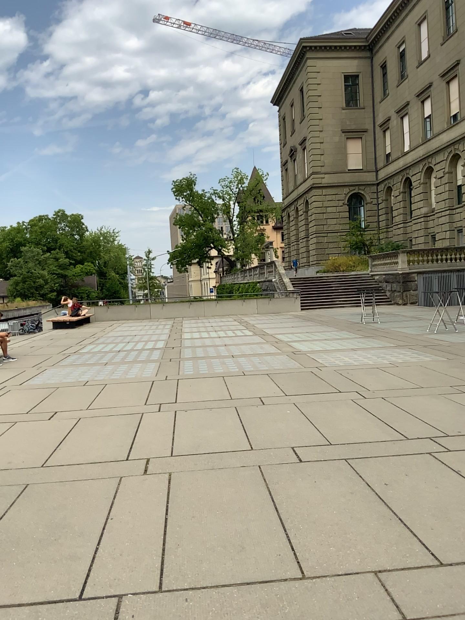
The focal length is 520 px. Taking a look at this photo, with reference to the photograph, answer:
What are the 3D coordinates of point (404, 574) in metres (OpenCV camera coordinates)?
(0.88, 1.37, 2.66)

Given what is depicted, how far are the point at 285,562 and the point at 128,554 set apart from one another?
90 centimetres

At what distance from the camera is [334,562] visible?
2791 mm

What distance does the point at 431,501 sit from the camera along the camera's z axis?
3.48 metres

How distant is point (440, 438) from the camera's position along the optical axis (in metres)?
4.78

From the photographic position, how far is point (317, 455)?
446 cm

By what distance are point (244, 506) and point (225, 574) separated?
796 mm

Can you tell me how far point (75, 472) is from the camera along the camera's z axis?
4.27 metres

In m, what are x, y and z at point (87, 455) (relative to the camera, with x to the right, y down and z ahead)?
(-1.32, 1.33, 4.66)

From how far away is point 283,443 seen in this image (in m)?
4.78

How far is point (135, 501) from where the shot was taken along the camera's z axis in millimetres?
3656

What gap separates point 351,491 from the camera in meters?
3.69

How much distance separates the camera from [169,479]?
4.03 meters

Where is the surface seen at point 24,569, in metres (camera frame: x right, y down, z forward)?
(-1.16, 1.45, 2.87)
